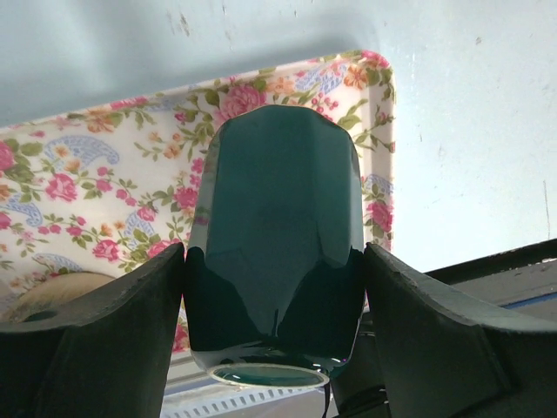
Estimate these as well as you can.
Compute the depth of the spot at pixel [59, 198] in camera coordinates. [mm] Return JSON. Answer: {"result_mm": 214}
depth check: the spot at pixel [293, 84] vs the spot at pixel [335, 204], which is farther
Return JSON. Answer: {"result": "spot at pixel [293, 84]"}
Relative to the camera, is the spot at pixel [124, 138] farther off than the spot at pixel [477, 306]? Return JSON. Answer: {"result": true}
Range to the spot at pixel [540, 120]? [mm] Return JSON. Answer: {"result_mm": 239}
I'd like the distance from the camera to the spot at pixel [387, 124]. [mm] Return JSON. Answer: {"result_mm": 208}
